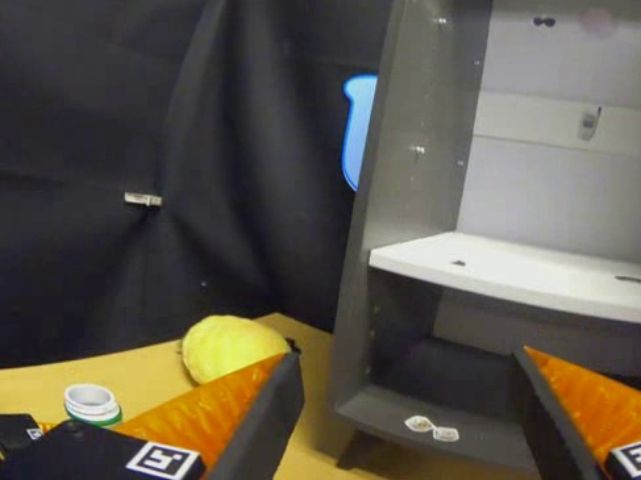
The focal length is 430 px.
**Question:** Is the spot at (632, 101) nearer to the camera than the spot at (516, 41), or the other way round?
**Answer:** spot at (632, 101)

**Question:** Is the spot at (207, 25) nearer to the camera than the spot at (61, 75), or the other way round?
**Answer:** spot at (61, 75)

**Question:** Is the spot at (574, 149) nearer to the camera than the spot at (338, 94), or the other way round?
**Answer:** spot at (574, 149)

**Question:** Along the viewing direction, how far away is the spot at (625, 204)? Measure in centimeters.
**Answer:** 44.4

**Question:** Roughly how far is the spot at (625, 204) from the spot at (574, 149) in the actual scene? Measure in centimeters.
**Answer:** 11.2

